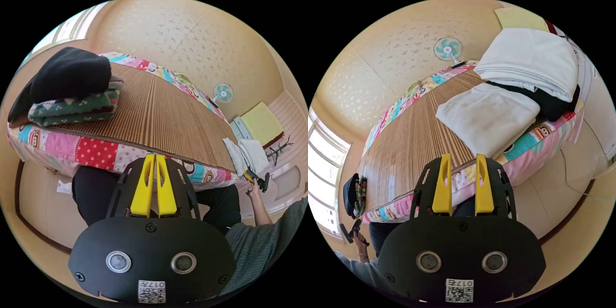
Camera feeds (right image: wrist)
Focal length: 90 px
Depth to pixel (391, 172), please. Approximately 0.381m.
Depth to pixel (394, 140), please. Approximately 0.507m.
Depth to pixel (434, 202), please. Approximately 0.064m.
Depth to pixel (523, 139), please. Approximately 0.214m.
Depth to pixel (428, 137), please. Approximately 0.372m.
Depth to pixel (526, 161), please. Approximately 0.207m.
